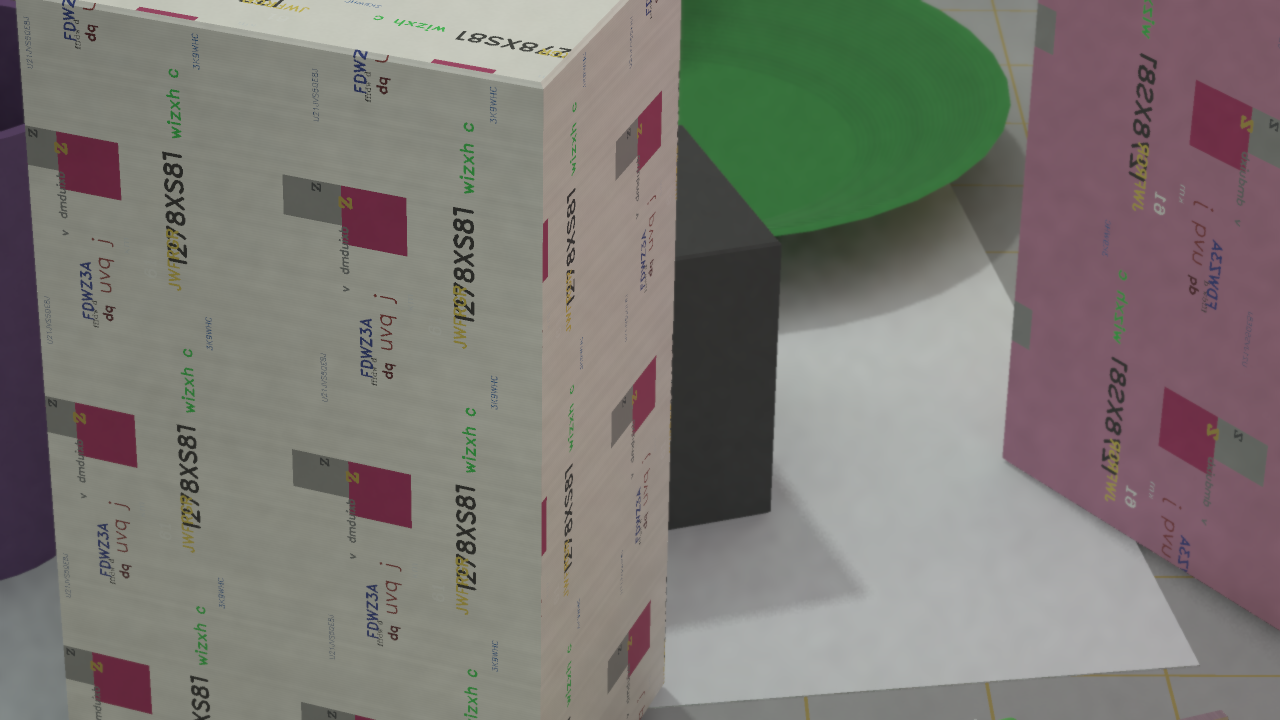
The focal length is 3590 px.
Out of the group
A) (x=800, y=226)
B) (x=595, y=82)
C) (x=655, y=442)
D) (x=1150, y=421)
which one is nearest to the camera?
(x=595, y=82)

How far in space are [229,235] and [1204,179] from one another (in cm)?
20.6

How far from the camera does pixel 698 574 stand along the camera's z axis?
2.451 feet

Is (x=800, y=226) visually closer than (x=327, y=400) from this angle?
No

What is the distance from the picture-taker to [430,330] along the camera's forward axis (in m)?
0.610

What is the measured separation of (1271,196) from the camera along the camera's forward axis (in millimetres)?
696

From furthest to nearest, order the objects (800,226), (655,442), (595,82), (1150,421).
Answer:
(800,226) → (1150,421) → (655,442) → (595,82)

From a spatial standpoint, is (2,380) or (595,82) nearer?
(595,82)

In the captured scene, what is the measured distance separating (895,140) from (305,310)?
320 millimetres

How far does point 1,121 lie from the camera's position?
0.747 metres

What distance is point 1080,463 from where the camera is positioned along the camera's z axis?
0.767 m

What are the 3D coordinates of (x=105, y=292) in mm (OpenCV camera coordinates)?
(-94, -12, 632)

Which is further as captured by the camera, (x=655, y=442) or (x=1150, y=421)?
(x=1150, y=421)

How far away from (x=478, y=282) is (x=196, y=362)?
0.060 meters

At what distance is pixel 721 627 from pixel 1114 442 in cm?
9.5

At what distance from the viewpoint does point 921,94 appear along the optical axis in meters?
0.924

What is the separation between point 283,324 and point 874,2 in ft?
1.221

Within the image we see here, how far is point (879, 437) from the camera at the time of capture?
797 mm

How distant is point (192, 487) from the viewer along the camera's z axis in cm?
64.5

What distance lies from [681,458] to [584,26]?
17.2 cm

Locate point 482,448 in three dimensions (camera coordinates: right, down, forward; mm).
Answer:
(-27, 15, 618)

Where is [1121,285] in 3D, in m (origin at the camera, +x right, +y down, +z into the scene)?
(0.099, -0.015, 0.740)

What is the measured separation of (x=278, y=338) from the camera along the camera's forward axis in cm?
62.3
